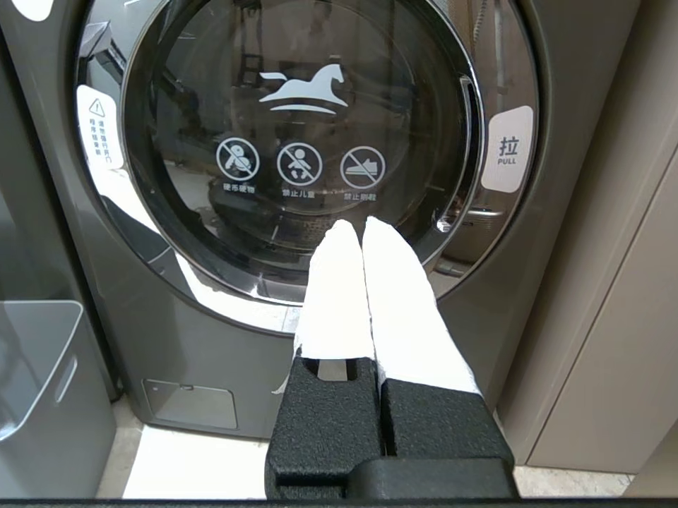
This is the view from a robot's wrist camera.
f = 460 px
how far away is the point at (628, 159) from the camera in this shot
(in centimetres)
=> about 52.9 centimeters
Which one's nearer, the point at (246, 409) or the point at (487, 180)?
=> the point at (487, 180)
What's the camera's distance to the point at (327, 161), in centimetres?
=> about 53.7 centimeters
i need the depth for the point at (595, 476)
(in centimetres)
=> about 81.2 centimeters
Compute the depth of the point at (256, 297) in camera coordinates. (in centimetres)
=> about 62.2 centimeters
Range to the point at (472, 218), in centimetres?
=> about 56.3 centimeters
